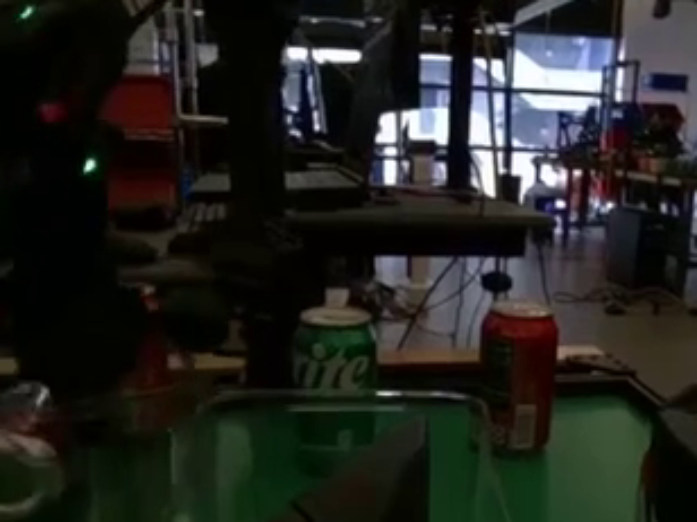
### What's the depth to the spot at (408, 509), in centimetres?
8.3 centimetres from the camera.

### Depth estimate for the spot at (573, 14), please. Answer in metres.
Looks like 5.212 metres.

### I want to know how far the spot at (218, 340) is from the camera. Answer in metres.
The depth is 0.510 metres.

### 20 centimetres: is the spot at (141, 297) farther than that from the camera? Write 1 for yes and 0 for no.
1

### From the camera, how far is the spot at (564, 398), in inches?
Maybe 28.8 inches.

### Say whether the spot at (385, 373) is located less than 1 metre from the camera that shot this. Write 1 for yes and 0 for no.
1

